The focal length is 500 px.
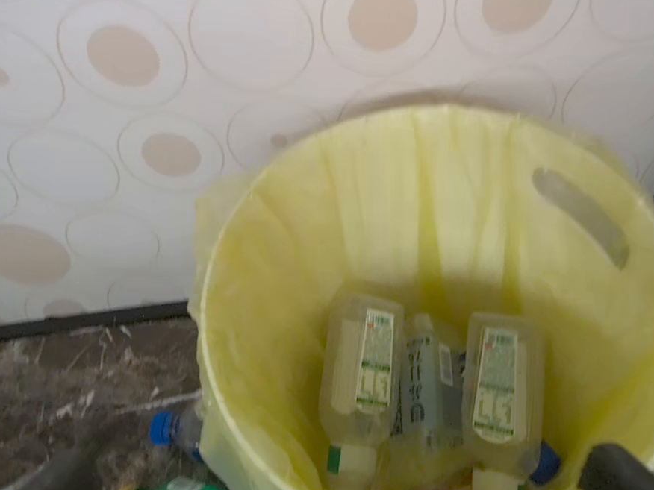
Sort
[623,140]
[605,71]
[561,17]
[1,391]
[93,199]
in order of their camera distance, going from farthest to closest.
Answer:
[1,391] → [93,199] → [623,140] → [605,71] → [561,17]

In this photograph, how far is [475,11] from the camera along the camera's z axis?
0.397 metres

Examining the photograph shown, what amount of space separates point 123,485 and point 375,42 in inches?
18.78

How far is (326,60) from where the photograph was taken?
0.429m

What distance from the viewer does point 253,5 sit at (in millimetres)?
388

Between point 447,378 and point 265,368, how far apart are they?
17.9 centimetres

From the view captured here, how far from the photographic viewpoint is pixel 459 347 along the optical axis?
485 mm

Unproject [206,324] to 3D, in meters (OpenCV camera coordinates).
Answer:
(-0.065, 0.039, 0.280)

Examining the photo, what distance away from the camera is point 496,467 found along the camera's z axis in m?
0.416

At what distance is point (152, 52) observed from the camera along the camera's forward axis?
419 mm

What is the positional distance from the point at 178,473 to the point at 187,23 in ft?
1.356

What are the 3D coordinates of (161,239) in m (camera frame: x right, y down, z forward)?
(-0.197, -0.008, 0.609)

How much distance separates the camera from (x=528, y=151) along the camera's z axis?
345 mm

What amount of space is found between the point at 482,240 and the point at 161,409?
391 mm

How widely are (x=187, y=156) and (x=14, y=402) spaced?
1.150ft

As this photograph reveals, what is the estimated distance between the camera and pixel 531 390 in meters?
0.409

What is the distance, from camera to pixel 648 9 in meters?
0.398

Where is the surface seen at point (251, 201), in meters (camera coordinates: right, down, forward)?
(-0.050, -0.028, 0.336)

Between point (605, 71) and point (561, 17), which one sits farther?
point (605, 71)

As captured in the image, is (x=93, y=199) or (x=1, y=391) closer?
(x=93, y=199)

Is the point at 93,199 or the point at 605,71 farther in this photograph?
the point at 93,199

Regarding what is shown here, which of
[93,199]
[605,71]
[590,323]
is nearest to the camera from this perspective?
[590,323]

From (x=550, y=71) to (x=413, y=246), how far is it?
0.648 feet
